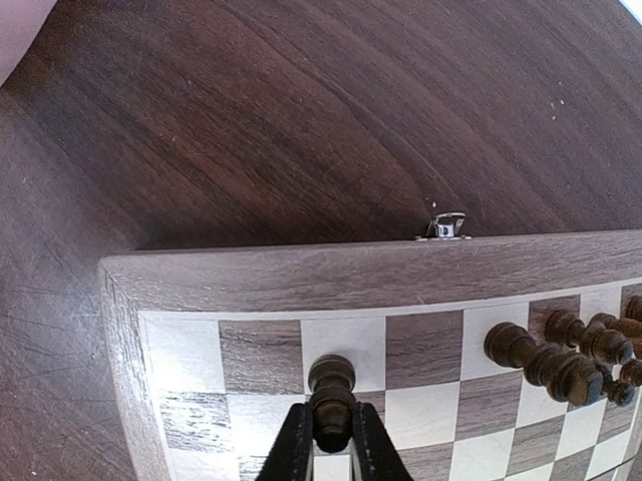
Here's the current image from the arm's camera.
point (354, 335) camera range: 119 mm
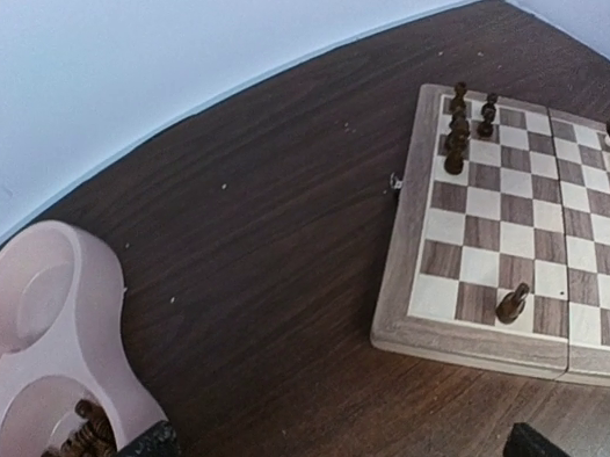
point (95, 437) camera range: 236 mm
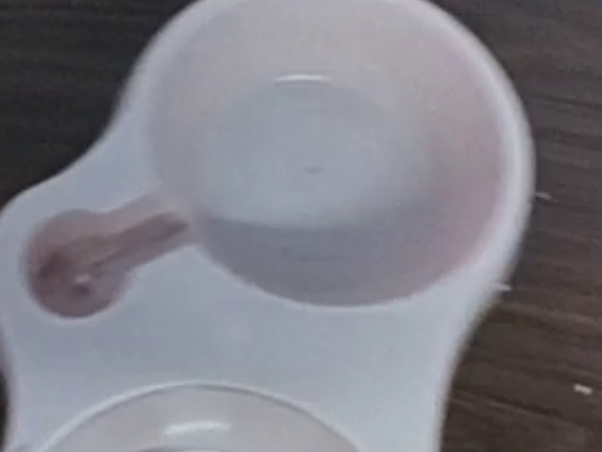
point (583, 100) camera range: 330 mm
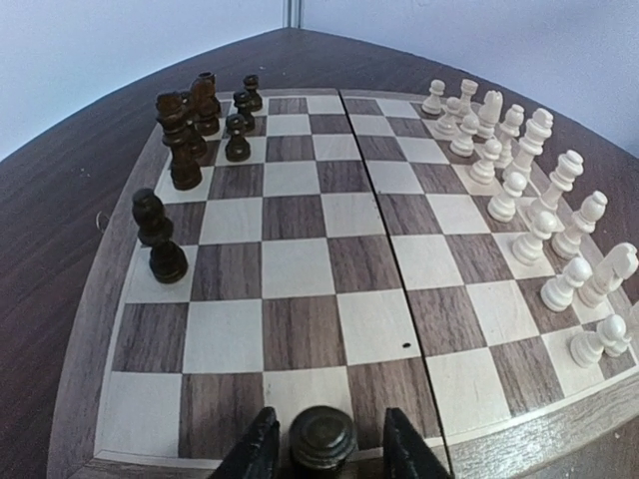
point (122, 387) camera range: 100 mm
